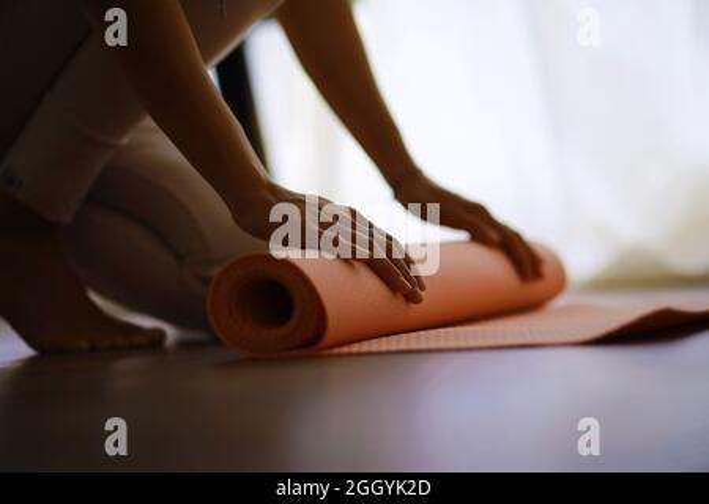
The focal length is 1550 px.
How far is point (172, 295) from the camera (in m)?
1.868
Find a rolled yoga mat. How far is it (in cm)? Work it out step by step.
Position in the image: (363, 300)
Opposite edges: (208, 312), (564, 281)
Apparent size = √((564 - 208)² + (312 - 281)²) = 357 px
Real size ≈ 35.0 cm
Distance = focal length · real size / apparent size = 1550 · 35.0 / 357 = 152.0 cm
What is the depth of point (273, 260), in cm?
147.6
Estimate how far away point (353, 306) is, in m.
1.476
